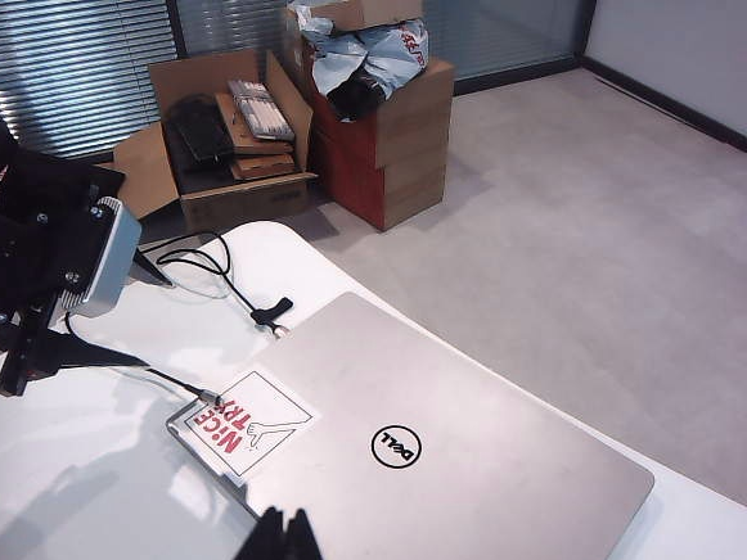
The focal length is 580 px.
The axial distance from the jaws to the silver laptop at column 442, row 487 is 24.3 centimeters.
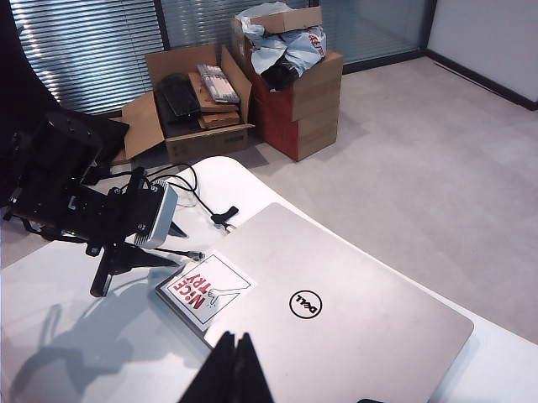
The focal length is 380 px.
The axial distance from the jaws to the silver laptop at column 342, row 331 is 23.6 centimeters.
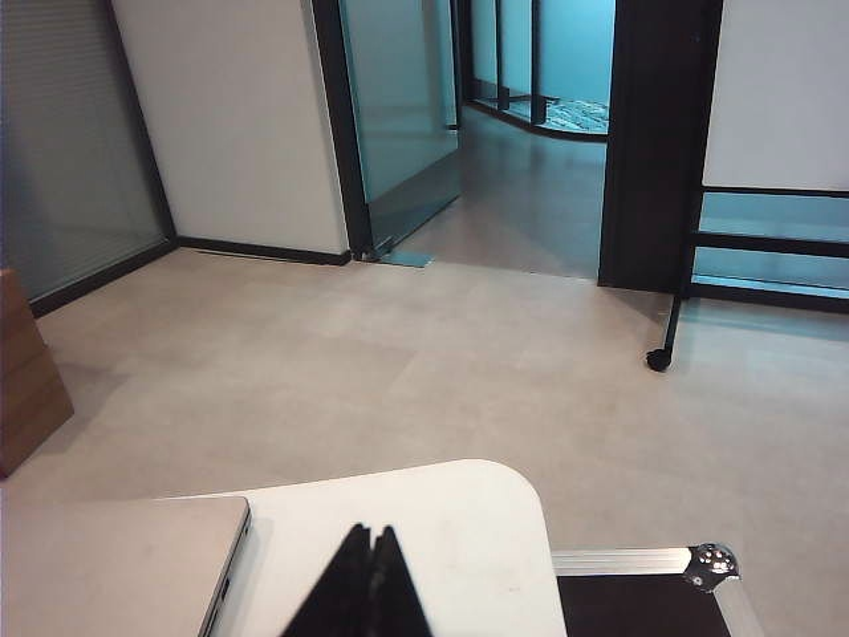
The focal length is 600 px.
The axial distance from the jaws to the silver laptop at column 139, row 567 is 16.6 centimeters.
